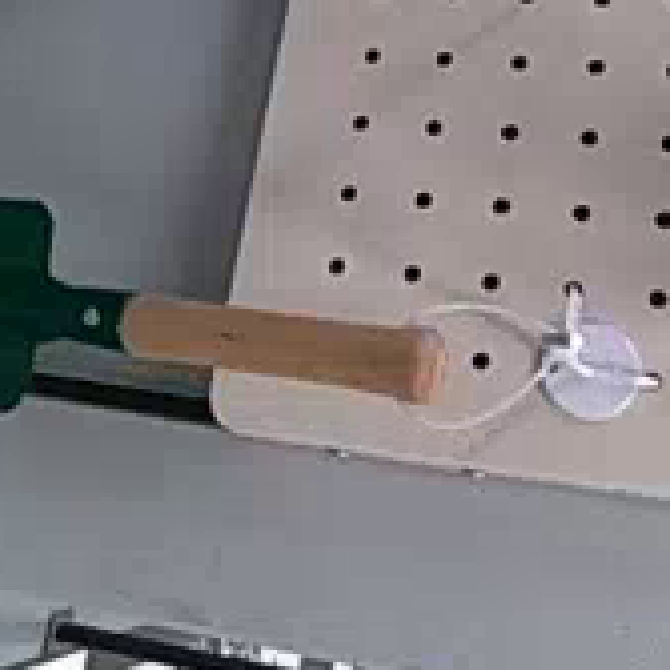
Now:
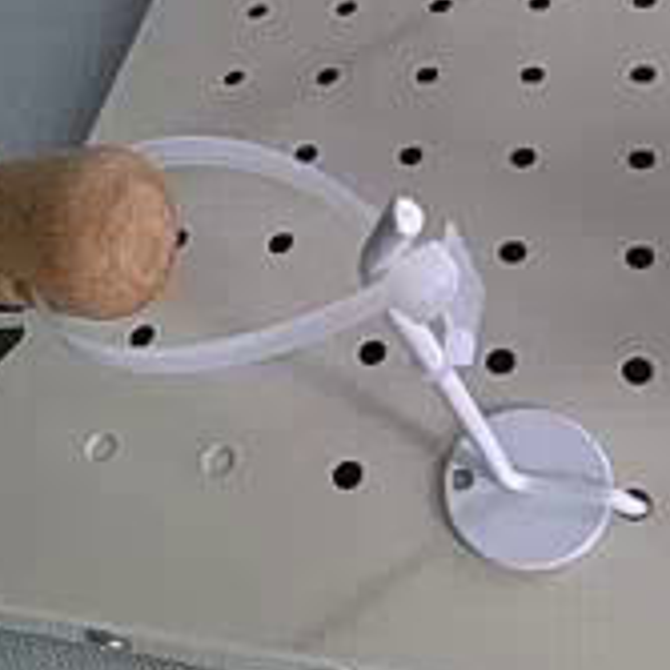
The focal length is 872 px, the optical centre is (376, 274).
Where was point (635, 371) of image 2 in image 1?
[656, 298]
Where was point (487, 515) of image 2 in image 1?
[567, 389]
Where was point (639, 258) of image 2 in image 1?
[664, 221]
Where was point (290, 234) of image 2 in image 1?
[430, 193]
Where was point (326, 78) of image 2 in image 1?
[444, 61]
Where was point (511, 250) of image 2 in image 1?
[580, 212]
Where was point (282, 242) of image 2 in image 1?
[425, 198]
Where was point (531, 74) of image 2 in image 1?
[595, 66]
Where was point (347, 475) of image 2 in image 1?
[480, 360]
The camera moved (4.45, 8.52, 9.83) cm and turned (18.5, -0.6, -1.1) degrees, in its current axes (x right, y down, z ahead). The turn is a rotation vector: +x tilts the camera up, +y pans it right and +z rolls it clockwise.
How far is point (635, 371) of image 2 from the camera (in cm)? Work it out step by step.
In image 1: (656, 298)
Lens distortion: small
Without the rotation = (656, 298) rotated by (-18.5, 0.6, 1.1) degrees = (682, 599)
Shift in y = 599 - 371 = 228 px
Pixels from centre = 599 - 274 = 325 px
Depth = (focal length × move down - pixels from centre × move ahead) / shift = (872 × 8.52 - 325 × 9.83) / 228 = (7429.44 - 3194.75) / 228 = 4234.69 / 228 = 18.6 cm
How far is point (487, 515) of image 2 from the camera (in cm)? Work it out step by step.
In image 1: (567, 389)
Lens distortion: small
Without the rotation = (567, 389) rotated by (-18.5, 0.6, 1.1) degrees = (592, 705)
Shift in y = 705 - 515 = 190 px
Pixels from centre = 705 - 274 = 431 px
Depth = (focal length × move down - pixels from centre × move ahead) / shift = (872 × 8.52 - 431 × 9.83) / 190 = (7429.44 - 4236.73) / 190 = 3192.71 / 190 = 16.8 cm
